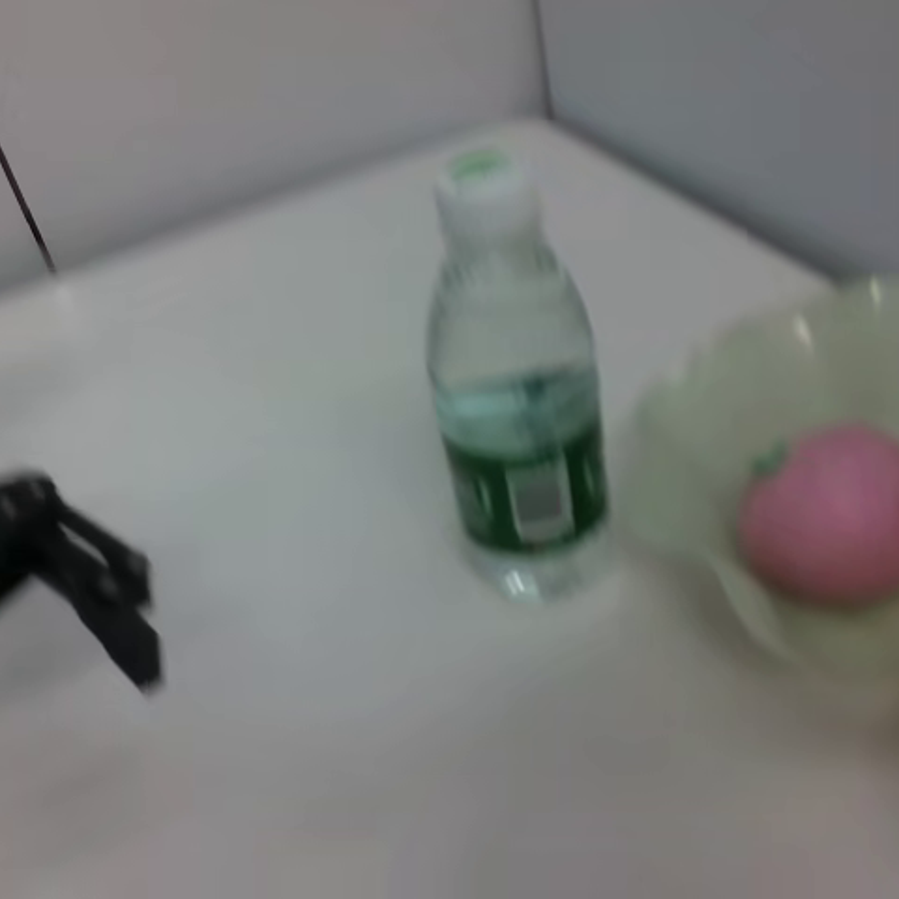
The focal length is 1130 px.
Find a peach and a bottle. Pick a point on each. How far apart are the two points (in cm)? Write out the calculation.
Peach: pixel (838, 515), depth ≈ 38.5 cm
Bottle: pixel (519, 431), depth ≈ 38.9 cm
Offset across the image ≈ 11.0 cm
Depth offset = 38.9 - 38.5 = 0.4 cm
Total distance = √(offset across the image² + depth offset²) = √(11.0² + 0.4²) = 11.0 cm
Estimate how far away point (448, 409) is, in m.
0.40
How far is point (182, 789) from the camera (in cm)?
40.7
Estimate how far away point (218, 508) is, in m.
0.53
